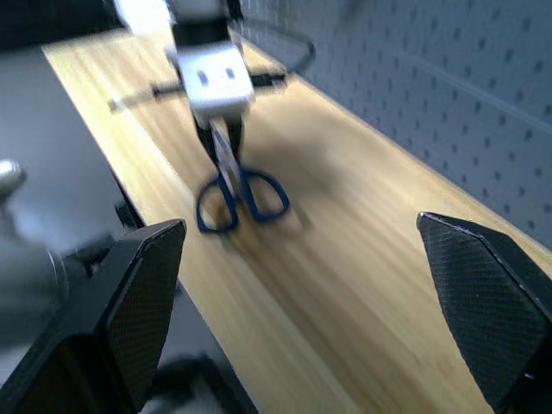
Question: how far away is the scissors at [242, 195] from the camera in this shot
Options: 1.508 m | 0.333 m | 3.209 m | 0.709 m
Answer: 0.333 m

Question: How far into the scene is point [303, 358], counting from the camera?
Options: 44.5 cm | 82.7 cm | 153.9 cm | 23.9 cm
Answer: 23.9 cm

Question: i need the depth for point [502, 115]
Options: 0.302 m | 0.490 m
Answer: 0.302 m

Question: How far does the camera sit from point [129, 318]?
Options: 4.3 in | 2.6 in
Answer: 2.6 in

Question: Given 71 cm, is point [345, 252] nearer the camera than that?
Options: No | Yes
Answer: Yes

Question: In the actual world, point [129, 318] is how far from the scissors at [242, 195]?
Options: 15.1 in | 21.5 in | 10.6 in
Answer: 10.6 in

